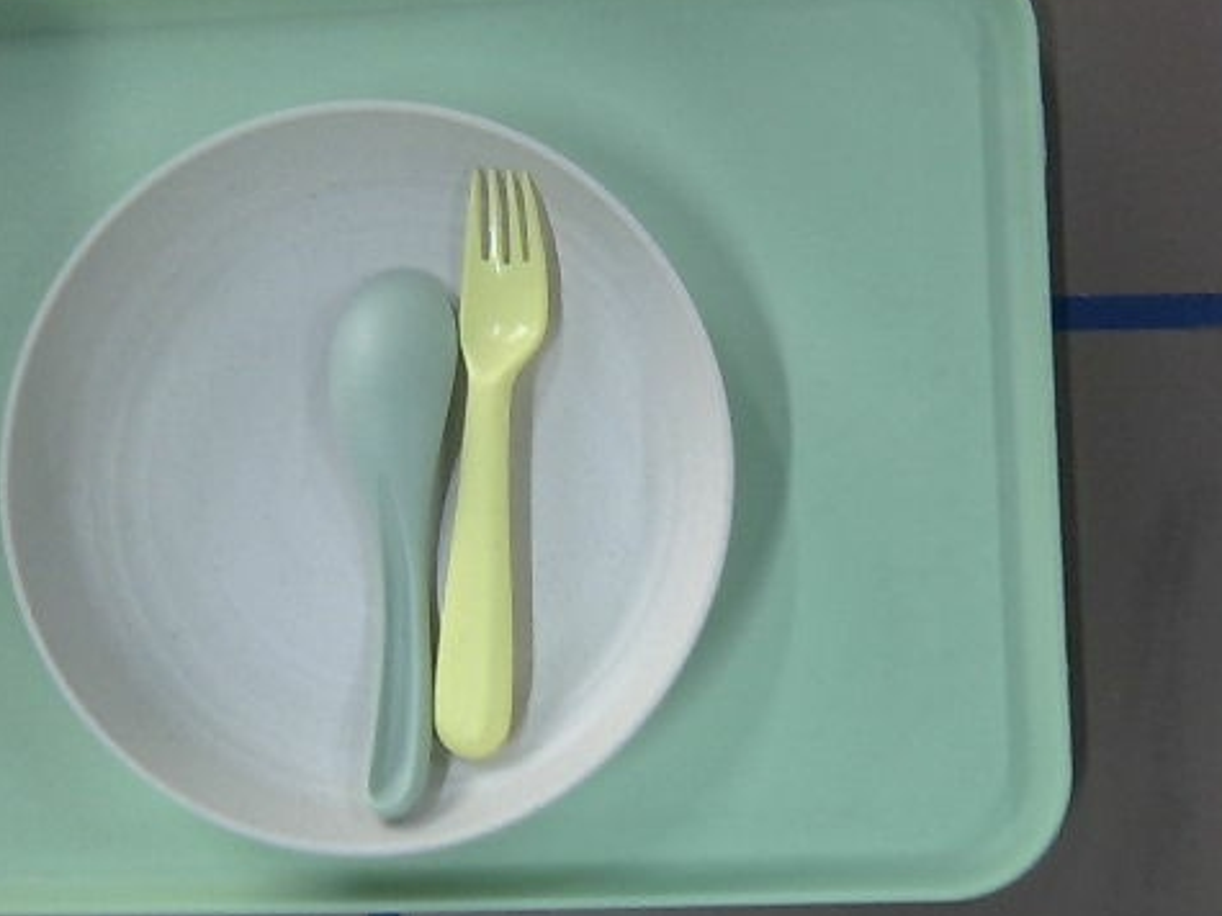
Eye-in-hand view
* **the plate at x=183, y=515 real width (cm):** 19.9
